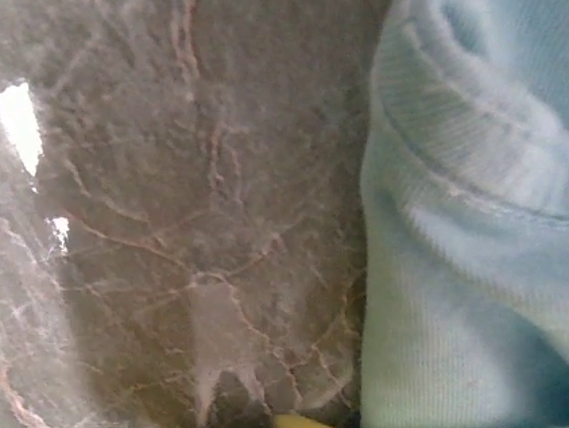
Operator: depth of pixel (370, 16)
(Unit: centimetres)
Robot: about 6.3cm
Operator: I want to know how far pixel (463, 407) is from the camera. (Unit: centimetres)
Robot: about 7.6cm
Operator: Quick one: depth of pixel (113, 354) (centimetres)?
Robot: about 8.2cm
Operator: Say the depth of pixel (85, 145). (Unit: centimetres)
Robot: about 6.5cm
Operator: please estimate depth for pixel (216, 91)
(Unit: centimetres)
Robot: about 6.5cm
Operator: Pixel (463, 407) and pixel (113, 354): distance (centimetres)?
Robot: about 5.3cm
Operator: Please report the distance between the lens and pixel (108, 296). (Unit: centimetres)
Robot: about 7.6cm
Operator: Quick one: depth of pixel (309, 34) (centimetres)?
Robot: about 6.3cm
